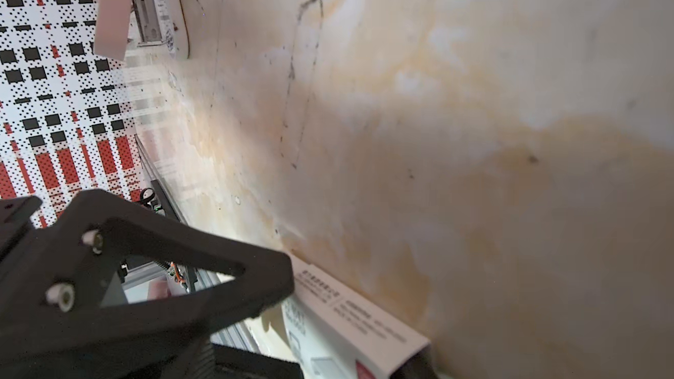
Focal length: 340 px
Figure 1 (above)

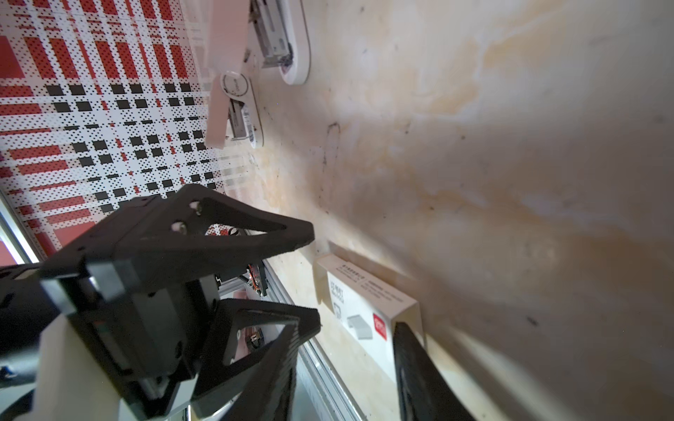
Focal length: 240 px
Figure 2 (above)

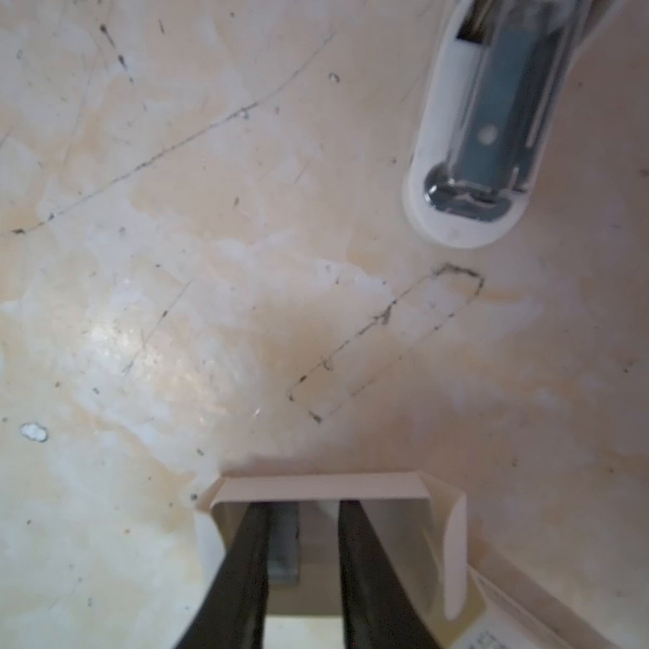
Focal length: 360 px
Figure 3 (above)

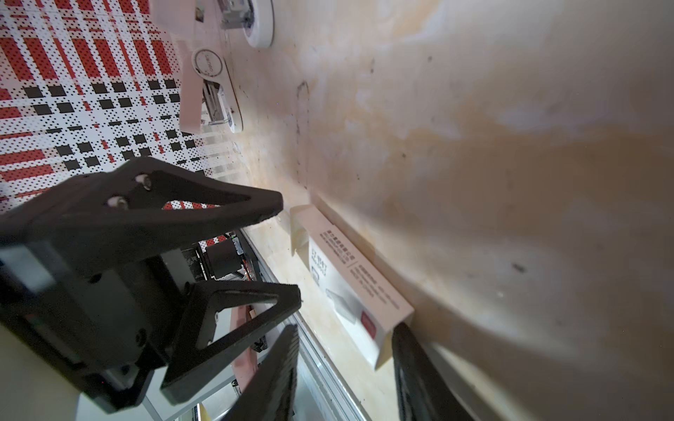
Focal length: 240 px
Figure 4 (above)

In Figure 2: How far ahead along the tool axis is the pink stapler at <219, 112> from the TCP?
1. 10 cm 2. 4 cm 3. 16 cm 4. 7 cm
3. 16 cm
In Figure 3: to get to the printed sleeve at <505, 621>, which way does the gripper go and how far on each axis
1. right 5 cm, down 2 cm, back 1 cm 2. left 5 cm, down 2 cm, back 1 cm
1. right 5 cm, down 2 cm, back 1 cm
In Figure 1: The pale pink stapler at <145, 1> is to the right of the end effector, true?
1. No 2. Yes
1. No
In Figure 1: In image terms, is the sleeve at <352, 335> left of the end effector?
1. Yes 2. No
2. No
